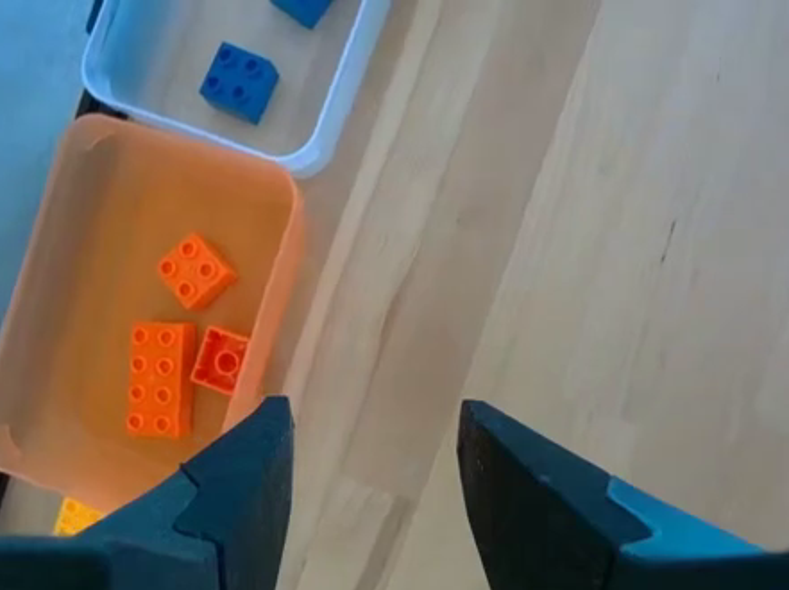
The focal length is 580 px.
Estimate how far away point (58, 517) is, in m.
0.353
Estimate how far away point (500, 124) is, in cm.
31.9
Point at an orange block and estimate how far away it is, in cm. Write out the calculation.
Pixel: (197, 274)
Opposite edges: (174, 250), (216, 296)
Apparent span = sqrt((216 - 174)^2 + (296 - 250)^2) = 62 px
Physical span: about 3.4 cm
Distance from the camera = focal length * physical span / apparent span = 580 * 3.4 / 62 = 31.8 cm
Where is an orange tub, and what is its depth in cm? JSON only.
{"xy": [149, 186], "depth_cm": 34.4}
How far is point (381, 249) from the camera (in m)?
0.329
